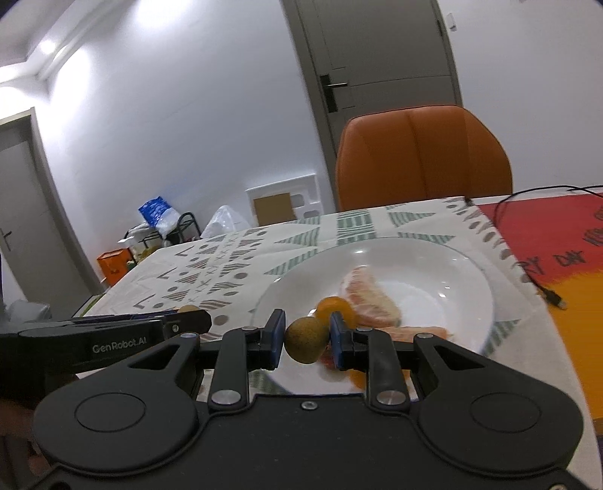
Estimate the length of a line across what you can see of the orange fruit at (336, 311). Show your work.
Actual size ~ 3.3 cm
Opposite edges: (314, 311), (355, 312)
Size in the image = sqrt((355 - 314)**2 + (312 - 311)**2) = 41 px
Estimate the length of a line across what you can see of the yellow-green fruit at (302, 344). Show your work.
Actual size ~ 2.0 cm
Opposite edges: (292, 358), (319, 322)
Size in the image = sqrt((319 - 292)**2 + (358 - 322)**2) = 45 px
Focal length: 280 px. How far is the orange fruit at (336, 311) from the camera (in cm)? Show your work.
Distance from the camera = focal length * actual size / size in the image = 280 * 3.3 / 41 = 22.5 cm
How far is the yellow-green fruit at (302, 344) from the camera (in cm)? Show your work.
Distance from the camera = focal length * actual size / size in the image = 280 * 2.0 / 45 = 12.4 cm
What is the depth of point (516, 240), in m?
0.299
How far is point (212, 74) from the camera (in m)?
1.410
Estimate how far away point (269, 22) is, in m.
1.224
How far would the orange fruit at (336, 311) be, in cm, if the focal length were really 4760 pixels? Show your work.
Distance from the camera = focal length * actual size / size in the image = 4760 * 3.3 / 41 = 383.1 cm
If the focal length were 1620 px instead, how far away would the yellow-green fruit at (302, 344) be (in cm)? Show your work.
Distance from the camera = focal length * actual size / size in the image = 1620 * 2.0 / 45 = 72.0 cm
